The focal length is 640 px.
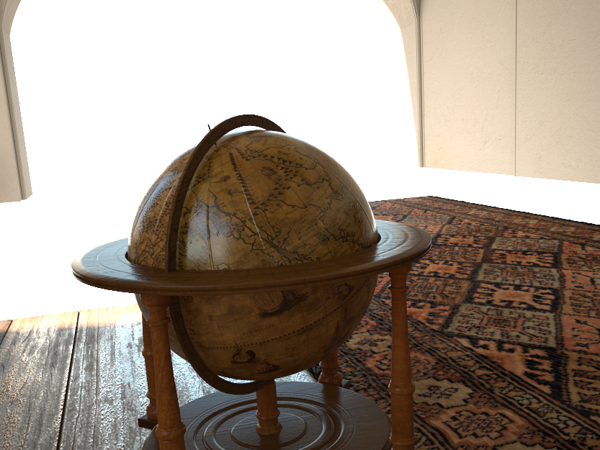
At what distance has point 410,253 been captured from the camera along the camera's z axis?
1.99 meters

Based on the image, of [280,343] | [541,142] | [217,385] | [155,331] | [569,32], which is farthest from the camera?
[541,142]

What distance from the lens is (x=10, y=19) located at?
16.8 m

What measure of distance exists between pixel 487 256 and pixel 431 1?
44.4ft

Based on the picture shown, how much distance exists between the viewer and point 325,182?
2068 millimetres

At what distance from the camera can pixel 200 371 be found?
2.06 m

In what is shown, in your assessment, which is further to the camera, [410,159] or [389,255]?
[410,159]

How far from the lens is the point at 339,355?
3.81 m

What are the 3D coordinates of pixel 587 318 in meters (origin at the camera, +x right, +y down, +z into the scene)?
(1.92, 0.63, 4.22)

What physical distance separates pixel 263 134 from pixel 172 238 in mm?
507

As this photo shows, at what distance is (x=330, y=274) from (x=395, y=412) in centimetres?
67

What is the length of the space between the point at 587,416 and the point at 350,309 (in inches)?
58.4

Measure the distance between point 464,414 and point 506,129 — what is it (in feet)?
43.5

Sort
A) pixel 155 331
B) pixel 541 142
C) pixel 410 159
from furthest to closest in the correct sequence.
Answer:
pixel 410 159 → pixel 541 142 → pixel 155 331

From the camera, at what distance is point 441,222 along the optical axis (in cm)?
855

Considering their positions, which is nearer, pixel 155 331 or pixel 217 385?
pixel 155 331

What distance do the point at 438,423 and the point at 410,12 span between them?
58.1 feet

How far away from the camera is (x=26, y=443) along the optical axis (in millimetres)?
2981

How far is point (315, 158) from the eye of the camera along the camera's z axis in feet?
7.01

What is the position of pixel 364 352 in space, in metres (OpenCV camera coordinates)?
(0.39, 0.77, 3.84)

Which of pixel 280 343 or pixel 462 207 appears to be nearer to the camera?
pixel 280 343

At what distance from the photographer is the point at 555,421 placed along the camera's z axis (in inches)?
111

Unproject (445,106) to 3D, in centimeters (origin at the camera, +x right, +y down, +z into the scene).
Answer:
(402, -328, 1777)
